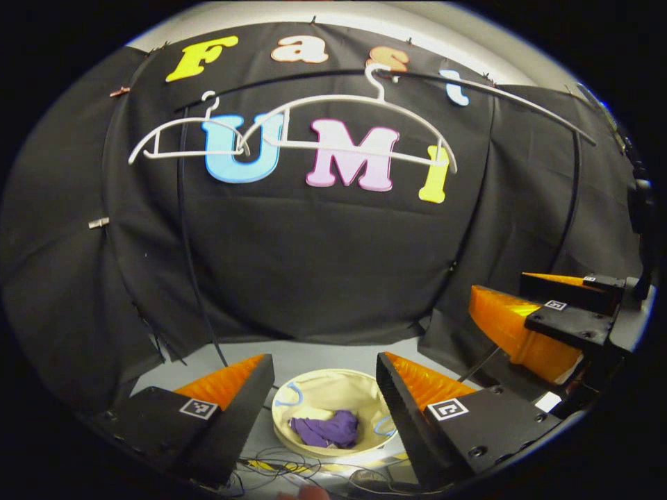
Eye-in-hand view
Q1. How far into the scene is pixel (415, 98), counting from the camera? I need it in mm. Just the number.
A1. 664

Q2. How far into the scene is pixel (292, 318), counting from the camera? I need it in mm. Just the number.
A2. 996

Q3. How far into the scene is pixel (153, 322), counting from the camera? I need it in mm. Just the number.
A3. 812

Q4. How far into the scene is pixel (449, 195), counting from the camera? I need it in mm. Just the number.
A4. 867

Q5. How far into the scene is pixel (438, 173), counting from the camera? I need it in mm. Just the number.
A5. 815

